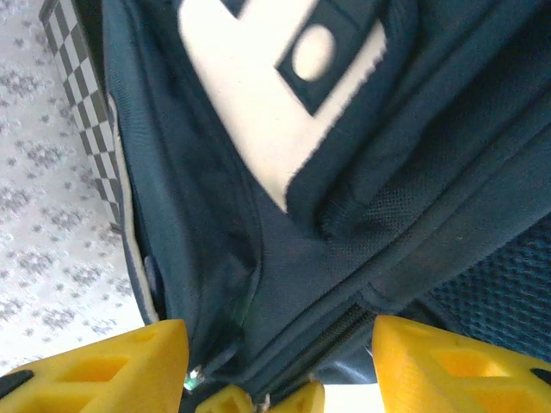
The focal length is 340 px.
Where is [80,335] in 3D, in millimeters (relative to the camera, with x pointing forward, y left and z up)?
(644, 381, -251)

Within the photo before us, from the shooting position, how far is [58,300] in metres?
0.608

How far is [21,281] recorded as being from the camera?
56.6 cm

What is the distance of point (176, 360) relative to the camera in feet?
0.278

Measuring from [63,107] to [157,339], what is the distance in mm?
631

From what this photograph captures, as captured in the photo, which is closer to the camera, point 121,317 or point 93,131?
point 93,131

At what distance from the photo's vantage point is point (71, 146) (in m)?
0.587

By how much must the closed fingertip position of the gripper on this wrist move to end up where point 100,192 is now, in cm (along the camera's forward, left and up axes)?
(48.6, 30.8, 6.0)

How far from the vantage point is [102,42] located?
41.6cm

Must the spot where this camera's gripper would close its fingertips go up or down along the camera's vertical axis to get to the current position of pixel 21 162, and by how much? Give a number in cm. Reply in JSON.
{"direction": "up", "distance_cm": 10.8}

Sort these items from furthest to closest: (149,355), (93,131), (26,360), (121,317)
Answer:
1. (121,317)
2. (26,360)
3. (93,131)
4. (149,355)

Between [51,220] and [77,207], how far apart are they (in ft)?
0.150

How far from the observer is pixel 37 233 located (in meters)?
0.572

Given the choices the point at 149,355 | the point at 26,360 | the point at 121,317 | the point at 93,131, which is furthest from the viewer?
the point at 121,317

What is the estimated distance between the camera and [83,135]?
54.4 cm

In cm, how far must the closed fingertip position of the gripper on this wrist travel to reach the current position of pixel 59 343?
70.2

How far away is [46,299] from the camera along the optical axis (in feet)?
1.953

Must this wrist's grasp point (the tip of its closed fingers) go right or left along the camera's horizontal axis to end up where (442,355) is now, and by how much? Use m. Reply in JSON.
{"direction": "right", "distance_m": 0.034}

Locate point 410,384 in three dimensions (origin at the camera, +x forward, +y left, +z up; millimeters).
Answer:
(69, -27, -37)

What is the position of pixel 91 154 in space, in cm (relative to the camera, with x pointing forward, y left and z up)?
(54.6, 30.3, 8.5)

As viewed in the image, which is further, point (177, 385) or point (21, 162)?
point (21, 162)

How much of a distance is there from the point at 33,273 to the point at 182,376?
0.632 meters

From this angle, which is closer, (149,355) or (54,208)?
(149,355)

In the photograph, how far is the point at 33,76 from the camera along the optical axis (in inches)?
21.17

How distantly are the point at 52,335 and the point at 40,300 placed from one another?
0.075 metres

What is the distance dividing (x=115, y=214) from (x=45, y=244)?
15.1cm

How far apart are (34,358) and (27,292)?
125 mm
